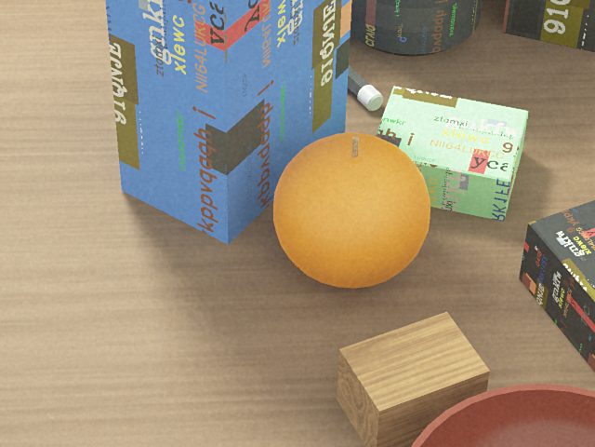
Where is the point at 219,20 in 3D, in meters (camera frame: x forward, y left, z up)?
(0.621, 0.031, 0.082)

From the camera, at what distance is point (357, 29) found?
80.9 centimetres

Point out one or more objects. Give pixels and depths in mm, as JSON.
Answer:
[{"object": "box", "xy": [458, 148], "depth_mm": 720}]

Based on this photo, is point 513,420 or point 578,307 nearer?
point 513,420

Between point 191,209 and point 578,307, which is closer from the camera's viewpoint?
point 578,307

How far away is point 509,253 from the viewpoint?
0.709 m

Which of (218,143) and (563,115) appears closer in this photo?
(218,143)

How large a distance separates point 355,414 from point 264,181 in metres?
0.136

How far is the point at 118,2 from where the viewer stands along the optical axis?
0.652 meters

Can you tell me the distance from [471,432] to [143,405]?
13.8 cm

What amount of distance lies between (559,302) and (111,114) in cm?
25.1

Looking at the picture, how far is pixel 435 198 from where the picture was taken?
0.725 metres

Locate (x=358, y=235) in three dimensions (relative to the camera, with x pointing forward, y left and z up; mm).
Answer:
(648, -26, -5)

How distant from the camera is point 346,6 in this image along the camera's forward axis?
710 millimetres

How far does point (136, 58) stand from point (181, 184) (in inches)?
2.63

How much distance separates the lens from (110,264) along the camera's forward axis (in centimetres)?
69.9

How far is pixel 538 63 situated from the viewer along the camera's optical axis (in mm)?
811

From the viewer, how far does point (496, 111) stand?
0.740 meters
